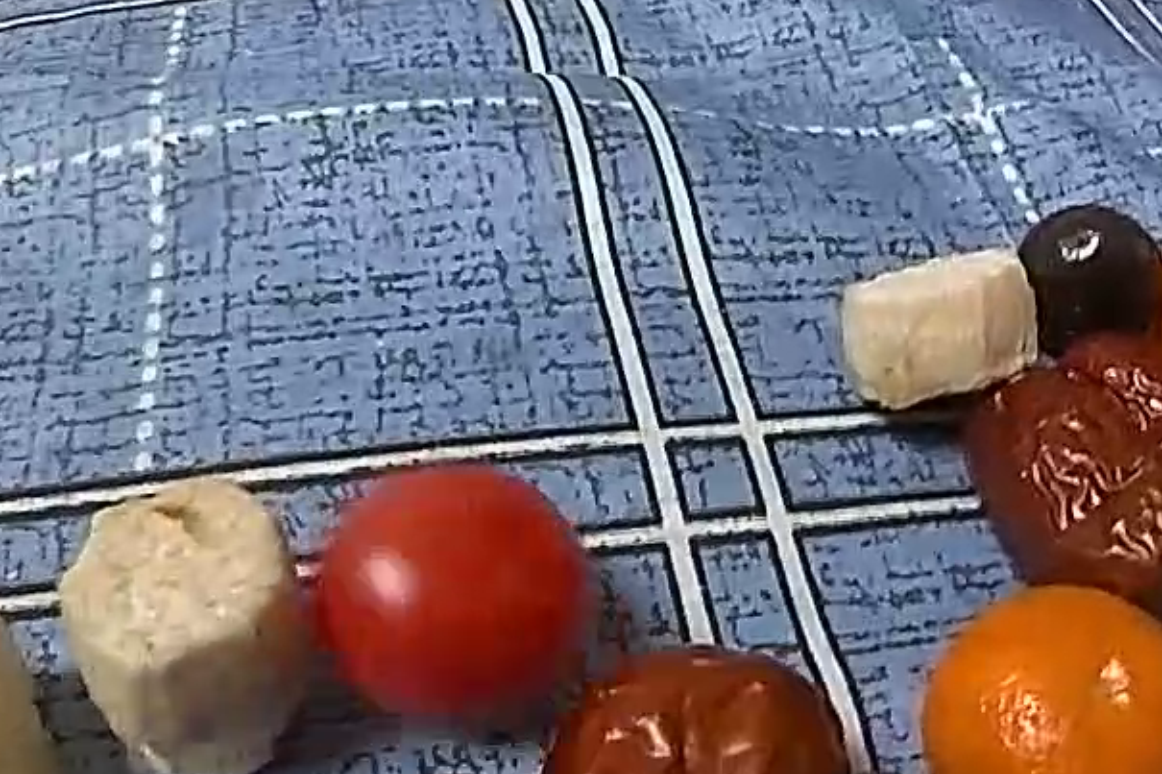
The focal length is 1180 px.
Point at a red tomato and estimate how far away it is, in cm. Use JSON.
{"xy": [456, 590], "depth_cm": 11.8}
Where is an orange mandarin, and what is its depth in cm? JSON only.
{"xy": [1057, 728], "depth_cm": 12.1}
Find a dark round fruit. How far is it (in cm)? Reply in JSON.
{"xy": [1091, 275], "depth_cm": 17.8}
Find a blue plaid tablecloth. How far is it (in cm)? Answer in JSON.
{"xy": [294, 131], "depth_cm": 18.9}
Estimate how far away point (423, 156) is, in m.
0.190
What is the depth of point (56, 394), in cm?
15.8
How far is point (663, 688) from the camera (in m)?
0.114
